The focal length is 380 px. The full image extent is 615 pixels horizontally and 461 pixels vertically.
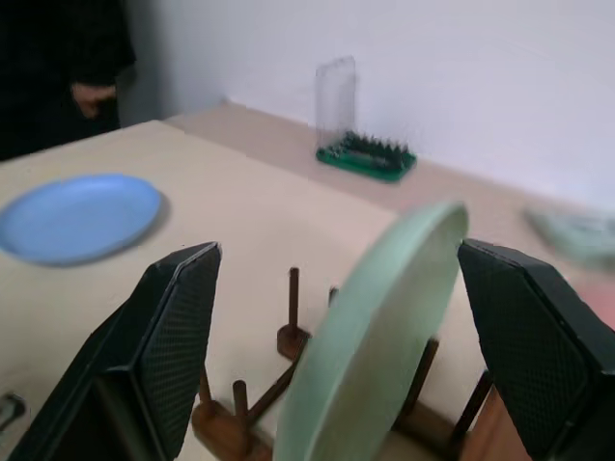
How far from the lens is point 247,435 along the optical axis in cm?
25.1

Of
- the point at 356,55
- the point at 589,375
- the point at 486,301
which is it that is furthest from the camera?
the point at 356,55

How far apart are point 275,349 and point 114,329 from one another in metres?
0.281

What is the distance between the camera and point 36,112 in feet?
2.764

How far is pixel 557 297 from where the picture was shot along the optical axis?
68 mm

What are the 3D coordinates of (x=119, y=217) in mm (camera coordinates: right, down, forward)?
(-245, -17, 493)

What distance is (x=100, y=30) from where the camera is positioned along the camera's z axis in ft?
2.729

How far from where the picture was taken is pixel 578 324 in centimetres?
6.3

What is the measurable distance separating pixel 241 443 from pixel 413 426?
11.4 cm

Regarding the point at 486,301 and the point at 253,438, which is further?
the point at 253,438

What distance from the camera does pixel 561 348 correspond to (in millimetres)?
63

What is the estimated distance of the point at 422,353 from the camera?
236 millimetres

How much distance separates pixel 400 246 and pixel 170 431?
0.096 metres

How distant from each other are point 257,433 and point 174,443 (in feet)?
0.734

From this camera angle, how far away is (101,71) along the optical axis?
34.01 inches

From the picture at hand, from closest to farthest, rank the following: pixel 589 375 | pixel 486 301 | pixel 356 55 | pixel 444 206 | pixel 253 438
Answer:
pixel 589 375 → pixel 486 301 → pixel 444 206 → pixel 253 438 → pixel 356 55

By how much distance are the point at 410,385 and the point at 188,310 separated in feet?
0.675

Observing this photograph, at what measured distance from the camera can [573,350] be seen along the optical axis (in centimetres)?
6.1

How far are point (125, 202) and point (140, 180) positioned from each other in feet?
0.129

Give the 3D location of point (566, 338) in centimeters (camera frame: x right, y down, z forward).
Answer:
(4.2, 1.8, 6.2)

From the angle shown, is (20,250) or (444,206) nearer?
(444,206)

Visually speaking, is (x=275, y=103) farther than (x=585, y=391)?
Yes

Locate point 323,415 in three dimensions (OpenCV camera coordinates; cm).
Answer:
(0.5, 5.6, 11.5)
